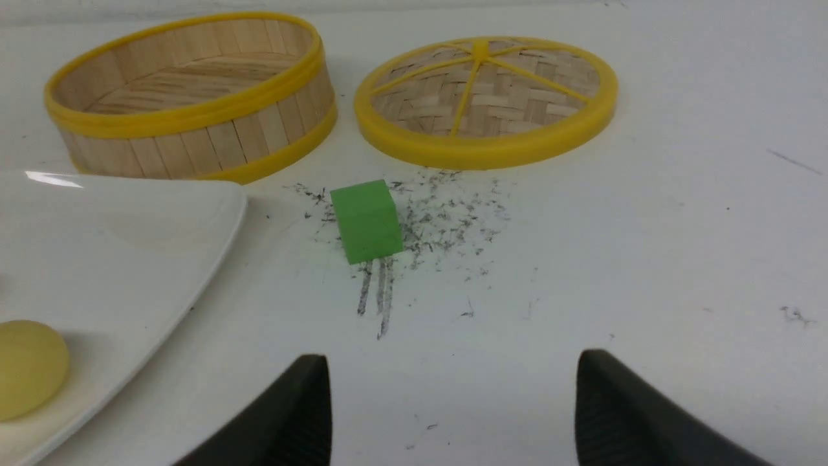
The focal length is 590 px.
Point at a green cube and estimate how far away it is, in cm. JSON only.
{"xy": [363, 202], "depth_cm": 34.8}
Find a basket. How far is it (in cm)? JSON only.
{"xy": [231, 60], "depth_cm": 58.0}
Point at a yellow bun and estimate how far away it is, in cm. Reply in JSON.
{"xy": [33, 345], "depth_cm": 27.6}
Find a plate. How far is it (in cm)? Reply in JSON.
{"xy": [116, 243], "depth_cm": 38.9}
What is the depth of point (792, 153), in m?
0.404
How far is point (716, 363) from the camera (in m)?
0.274
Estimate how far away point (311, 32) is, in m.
0.511
